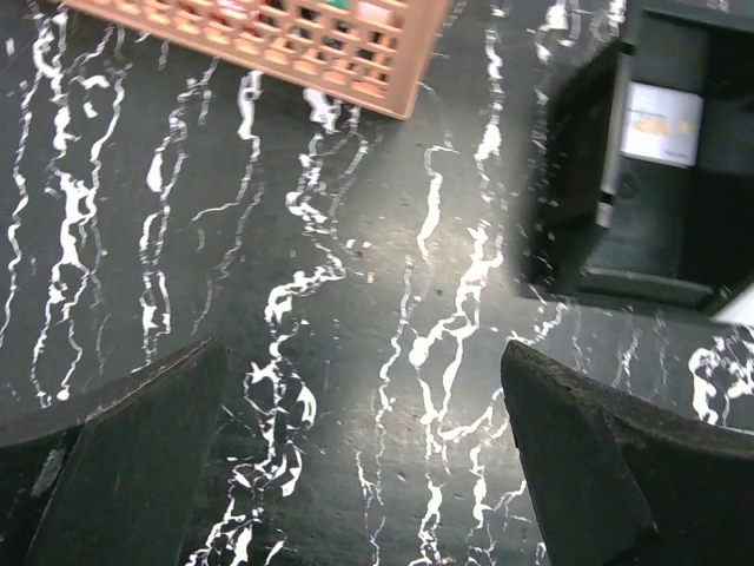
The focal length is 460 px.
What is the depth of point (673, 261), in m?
0.34
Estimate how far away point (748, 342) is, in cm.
34.9
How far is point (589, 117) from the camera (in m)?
0.30
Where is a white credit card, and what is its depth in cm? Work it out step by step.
Location: (663, 117)
Edge pixels: (657, 161), (667, 89)
Apparent span = √((667 − 657)² + (161 − 89)²) = 73 px
True span ≈ 5.5 cm
Distance from the camera = focal length × true span / apparent span = 460 × 5.5 / 73 = 34.7 cm
